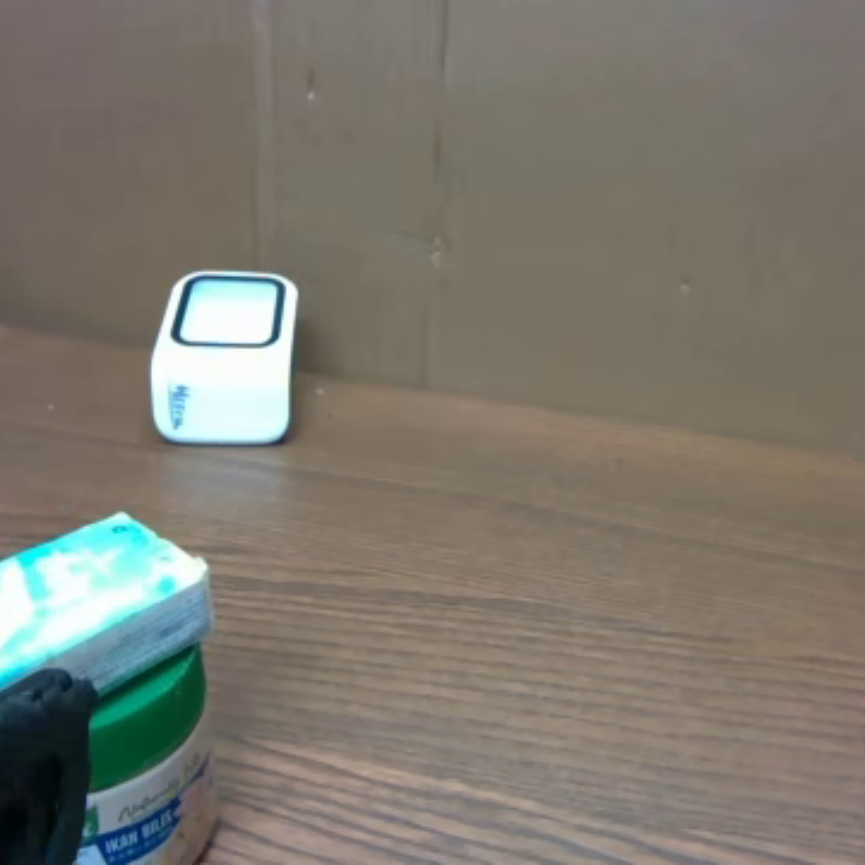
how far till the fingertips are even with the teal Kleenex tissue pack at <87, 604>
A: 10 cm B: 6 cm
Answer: A
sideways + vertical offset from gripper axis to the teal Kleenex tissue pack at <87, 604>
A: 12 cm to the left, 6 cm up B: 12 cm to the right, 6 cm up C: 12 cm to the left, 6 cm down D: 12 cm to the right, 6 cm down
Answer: C
